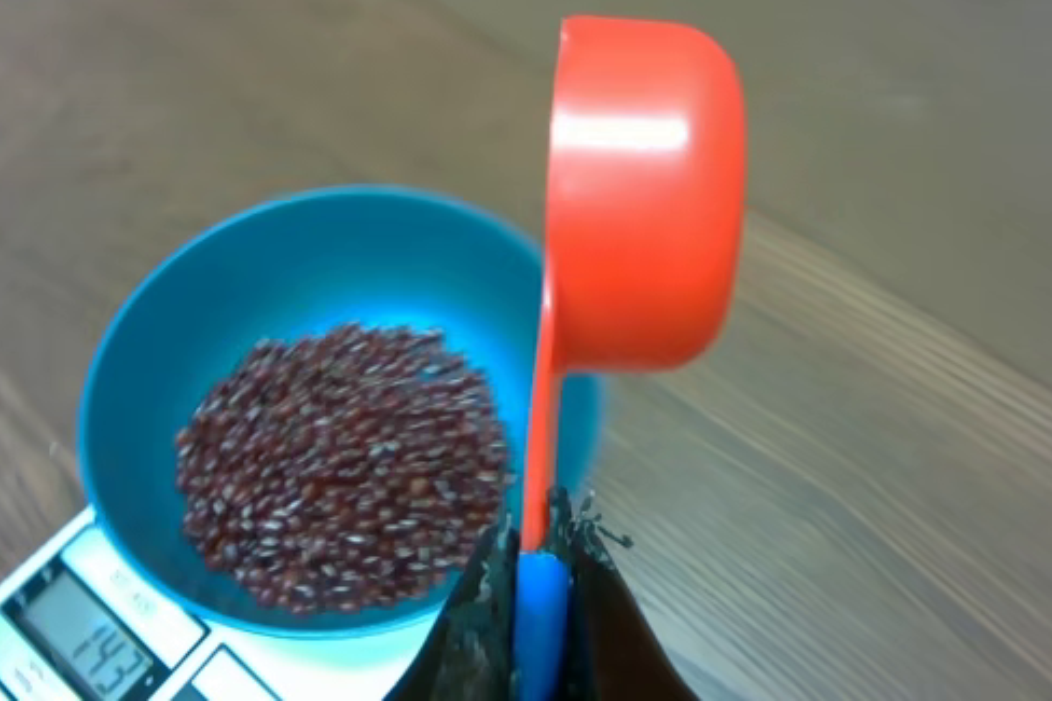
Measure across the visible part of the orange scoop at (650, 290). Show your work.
True size ≈ 2.9 cm
Edge pixels: (545, 282), (730, 297)
Size in pixels = sqrt((730 - 545)^2 + (297 - 282)^2) = 186 px
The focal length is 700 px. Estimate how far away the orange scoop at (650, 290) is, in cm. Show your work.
Depth = focal length * true size / size in pixels = 700 * 2.9 / 186 = 10.9 cm
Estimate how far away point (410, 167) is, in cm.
43.8
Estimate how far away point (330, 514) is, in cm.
25.0
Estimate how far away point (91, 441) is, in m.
0.214
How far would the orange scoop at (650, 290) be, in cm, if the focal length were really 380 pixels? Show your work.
Depth = focal length * true size / size in pixels = 380 * 2.9 / 186 = 5.9 cm
